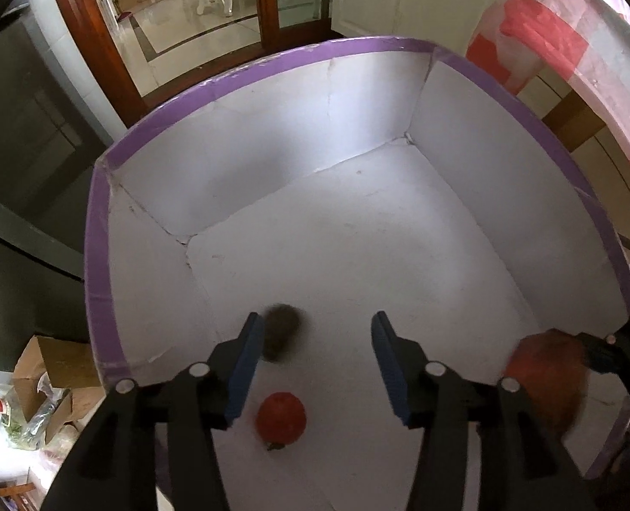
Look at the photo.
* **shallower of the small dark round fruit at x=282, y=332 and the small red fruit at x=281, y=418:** small red fruit
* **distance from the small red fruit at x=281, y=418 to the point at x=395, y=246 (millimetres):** 150
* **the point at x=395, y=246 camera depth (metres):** 0.20
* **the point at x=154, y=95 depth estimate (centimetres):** 96
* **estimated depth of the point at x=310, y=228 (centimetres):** 21
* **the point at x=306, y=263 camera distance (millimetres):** 197
